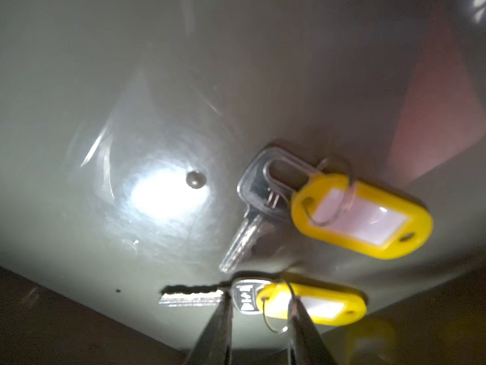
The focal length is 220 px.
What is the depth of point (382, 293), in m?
0.094
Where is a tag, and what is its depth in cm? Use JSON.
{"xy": [384, 227], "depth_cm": 7.1}
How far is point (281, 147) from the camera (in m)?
0.060
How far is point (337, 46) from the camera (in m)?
0.048
